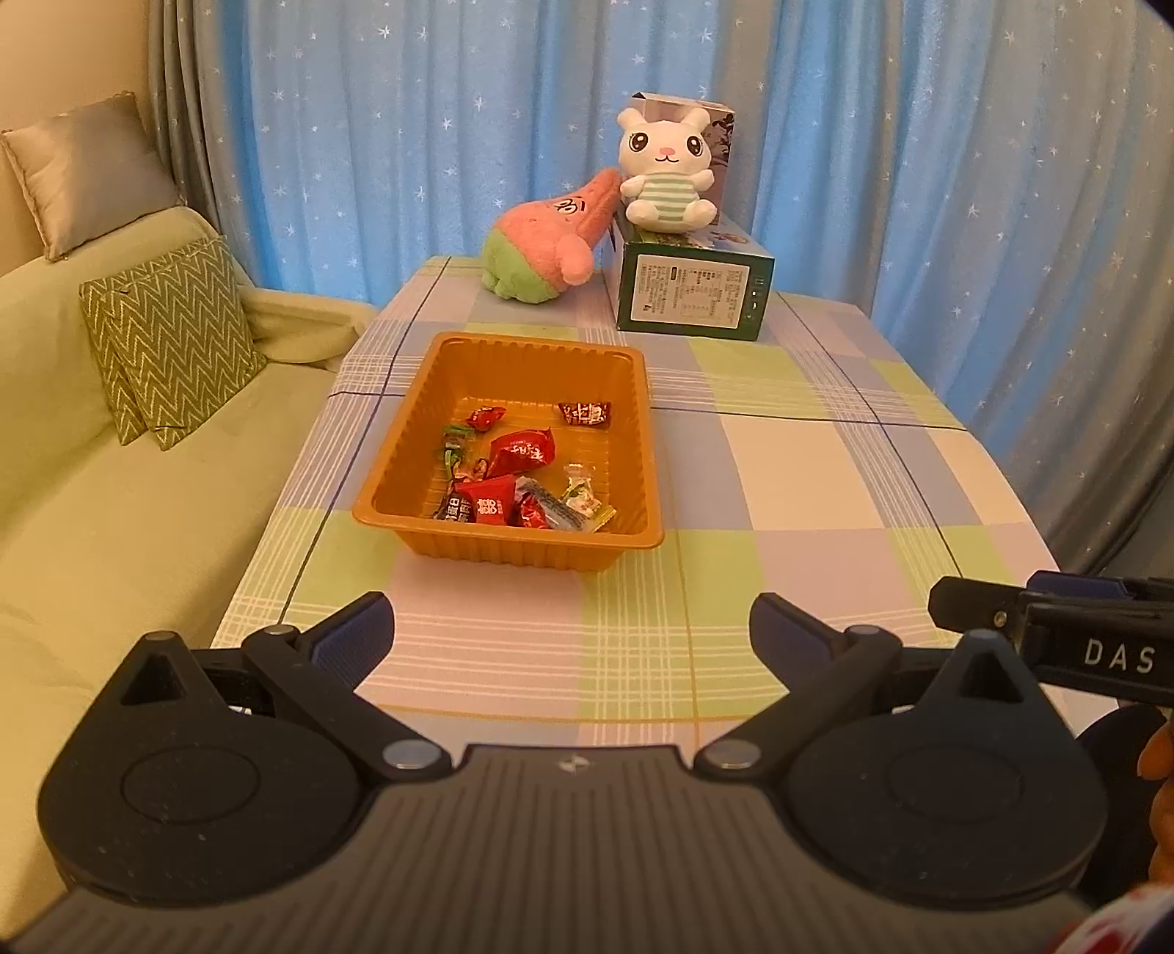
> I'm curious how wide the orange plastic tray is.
21.5 cm.
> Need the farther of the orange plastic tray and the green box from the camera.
The green box.
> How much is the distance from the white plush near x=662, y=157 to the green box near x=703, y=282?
17.8 cm.
